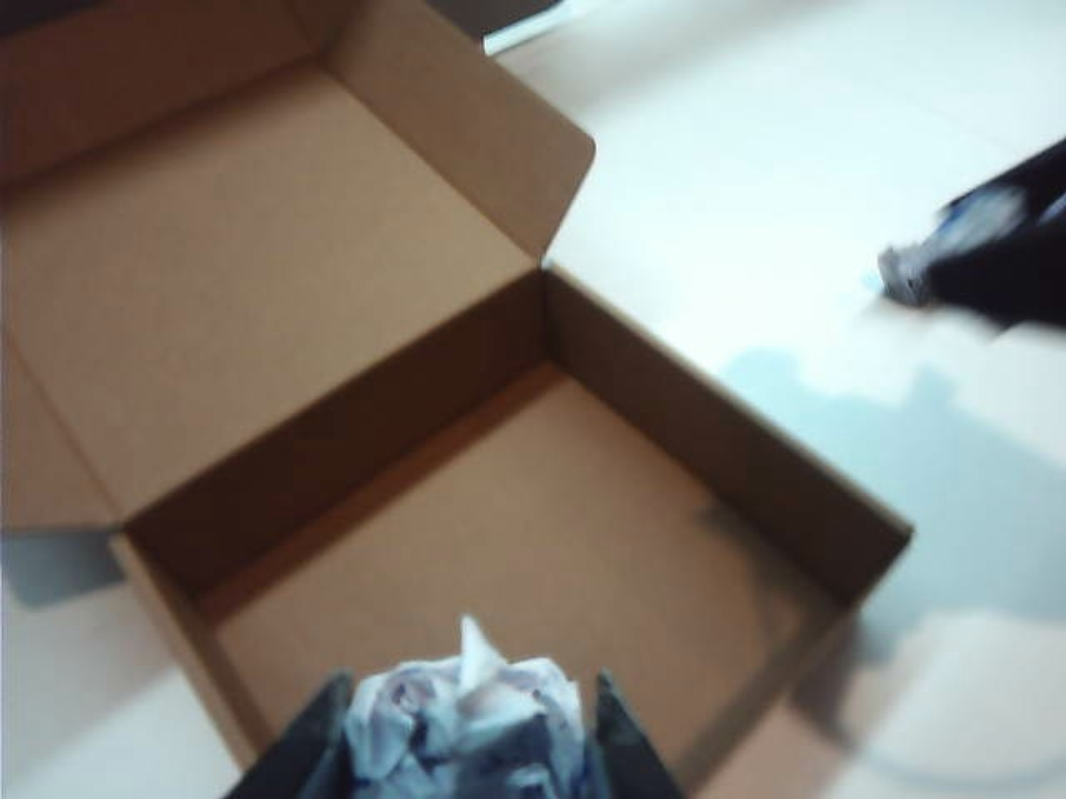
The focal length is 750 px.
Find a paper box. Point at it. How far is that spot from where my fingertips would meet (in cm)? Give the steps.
Where the fingertips would meet: at (473, 704), depth ~ 9.5 cm
Paper box: at (302, 365), depth ~ 30.5 cm
Ahead = object depth - fingertip depth = 30.5 - 9.5 = 21.0 cm
Right of the fingertips ~ -8.9 cm
Down from the fingertips ~ -5.3 cm
Straight-line distance = sqrt(ahead**2 + right**2 + down**2) = sqrt(21.0**2 + (-8.9)**2 + (-5.3)**2) = 23.4 cm
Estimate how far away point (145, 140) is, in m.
0.367
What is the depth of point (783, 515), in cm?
30.5
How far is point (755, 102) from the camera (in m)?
0.525
